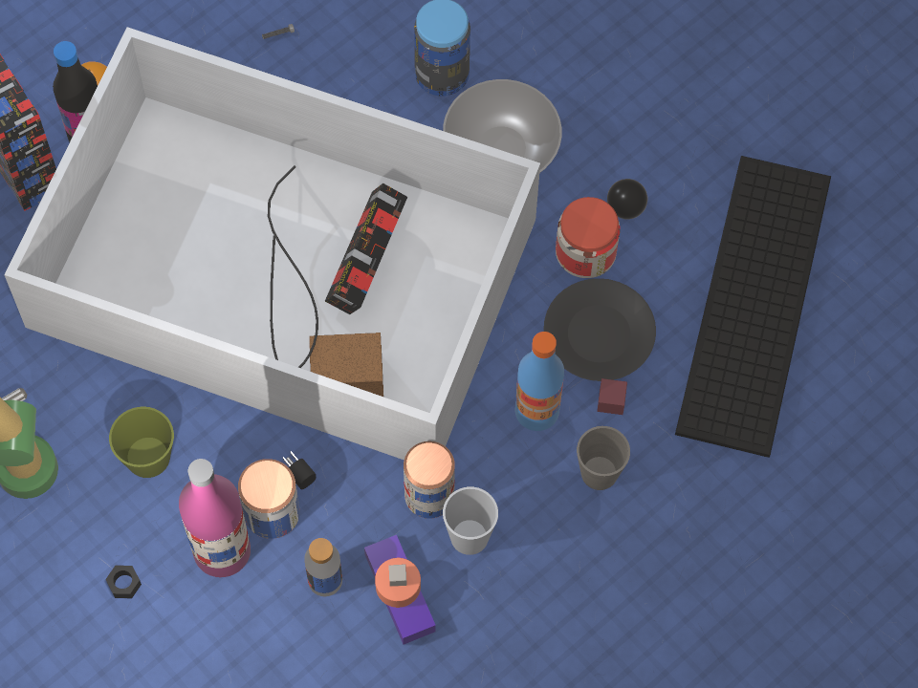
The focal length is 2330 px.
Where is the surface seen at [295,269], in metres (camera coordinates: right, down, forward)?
(-0.220, -0.100, 3.147)

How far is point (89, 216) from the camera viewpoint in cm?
326.0

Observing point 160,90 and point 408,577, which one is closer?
point 408,577

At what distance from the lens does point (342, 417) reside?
305.9 centimetres

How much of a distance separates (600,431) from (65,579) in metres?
0.73

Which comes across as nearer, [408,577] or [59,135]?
[408,577]

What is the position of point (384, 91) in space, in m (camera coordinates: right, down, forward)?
(-0.106, -0.363, 3.347)

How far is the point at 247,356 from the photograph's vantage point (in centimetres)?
299.6

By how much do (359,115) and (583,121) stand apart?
36.2 cm

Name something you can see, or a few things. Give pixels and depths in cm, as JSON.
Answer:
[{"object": "plate", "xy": [601, 329], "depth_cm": 319.7}, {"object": "cup", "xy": [142, 440], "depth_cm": 312.6}]

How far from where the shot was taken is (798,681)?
300.6 cm

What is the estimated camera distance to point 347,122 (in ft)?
10.43

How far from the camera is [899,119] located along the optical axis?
131.31 inches

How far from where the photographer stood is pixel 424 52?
324.3 cm

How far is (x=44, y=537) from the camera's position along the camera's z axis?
10.089ft

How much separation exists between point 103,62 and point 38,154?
25.7cm

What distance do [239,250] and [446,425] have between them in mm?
412
